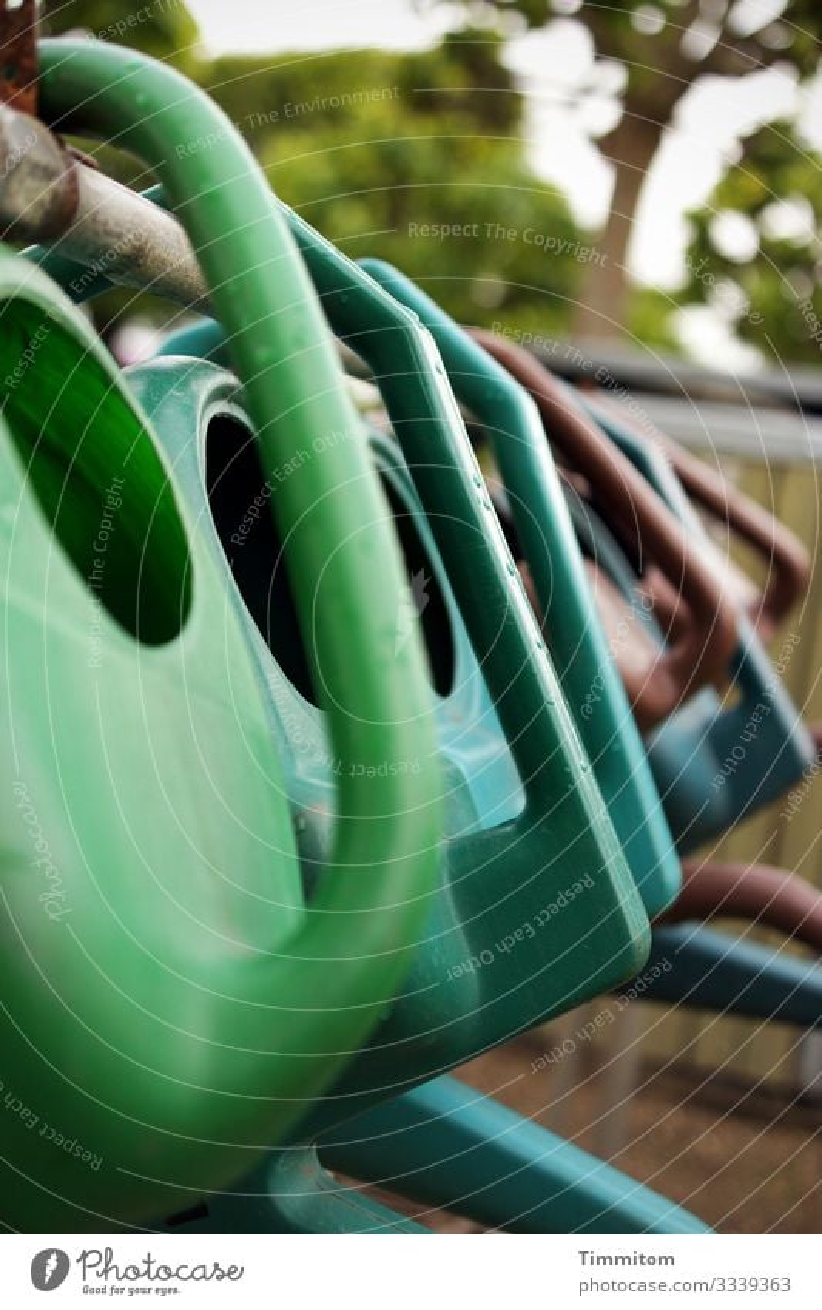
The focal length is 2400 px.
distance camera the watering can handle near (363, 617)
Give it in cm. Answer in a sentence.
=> Its depth is about 63.5 centimeters.
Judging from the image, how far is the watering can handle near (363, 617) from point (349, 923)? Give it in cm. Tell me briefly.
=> Looks like 8.5 centimeters.
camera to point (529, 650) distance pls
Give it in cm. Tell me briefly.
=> 72.1 centimeters or so.
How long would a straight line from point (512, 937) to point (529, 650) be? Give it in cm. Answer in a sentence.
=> They're about 8.7 centimeters apart.
